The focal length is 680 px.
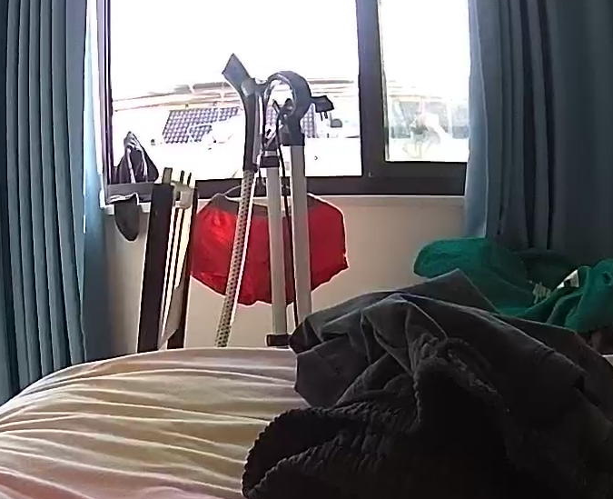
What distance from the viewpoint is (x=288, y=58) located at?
7.154 ft

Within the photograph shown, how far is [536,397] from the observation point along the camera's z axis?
0.489m

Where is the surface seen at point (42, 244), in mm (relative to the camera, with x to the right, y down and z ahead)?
(-798, -29, 1959)

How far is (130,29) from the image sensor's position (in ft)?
7.229

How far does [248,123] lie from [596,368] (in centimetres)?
102.5

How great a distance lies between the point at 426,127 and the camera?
7.012ft

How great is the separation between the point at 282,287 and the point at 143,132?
94.3 centimetres

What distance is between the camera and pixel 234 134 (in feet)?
7.265

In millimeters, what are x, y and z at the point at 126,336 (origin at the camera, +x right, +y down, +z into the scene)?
(-563, 268, 2068)

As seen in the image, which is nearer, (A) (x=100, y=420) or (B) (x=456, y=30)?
(A) (x=100, y=420)

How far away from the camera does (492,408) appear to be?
453 mm

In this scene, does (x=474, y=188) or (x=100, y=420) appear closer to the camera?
(x=100, y=420)

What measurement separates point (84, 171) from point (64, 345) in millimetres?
536

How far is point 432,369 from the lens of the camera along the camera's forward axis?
0.453 m

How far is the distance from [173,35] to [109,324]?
0.991 meters

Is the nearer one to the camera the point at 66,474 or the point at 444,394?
the point at 444,394

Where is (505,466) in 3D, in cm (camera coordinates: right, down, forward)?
(14.3, 14.9, 44.8)

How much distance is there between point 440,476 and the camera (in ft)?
1.506

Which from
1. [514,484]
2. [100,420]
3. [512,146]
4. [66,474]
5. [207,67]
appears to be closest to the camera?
[514,484]

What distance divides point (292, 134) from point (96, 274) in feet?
3.006

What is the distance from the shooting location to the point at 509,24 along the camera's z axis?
1872 millimetres

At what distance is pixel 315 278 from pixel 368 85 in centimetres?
79.0

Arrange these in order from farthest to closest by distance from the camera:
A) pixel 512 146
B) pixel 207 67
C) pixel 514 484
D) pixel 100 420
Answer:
pixel 207 67 → pixel 512 146 → pixel 100 420 → pixel 514 484
